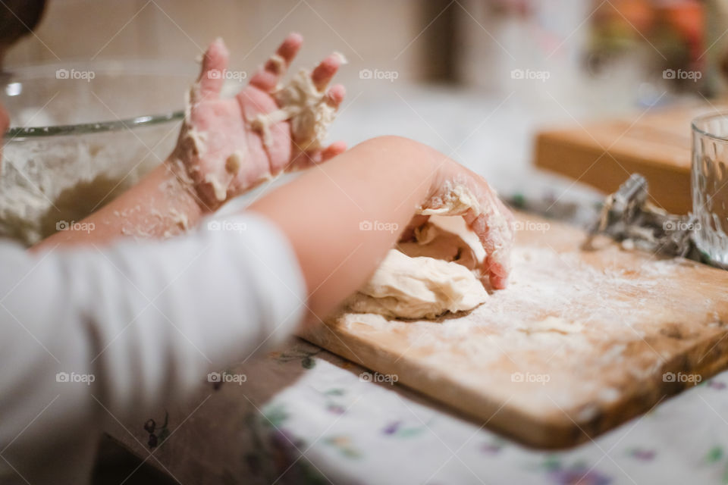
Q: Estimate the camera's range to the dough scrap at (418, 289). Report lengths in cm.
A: 67.9 centimeters
